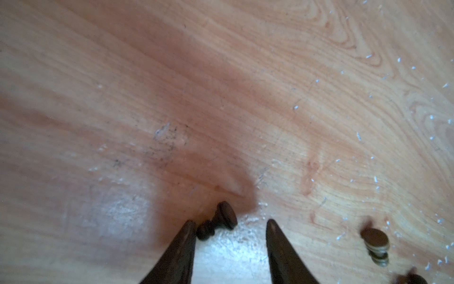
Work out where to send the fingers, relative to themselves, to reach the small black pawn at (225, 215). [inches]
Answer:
left by 0.1 in; up by 0.3 in; forward by 0.1 in
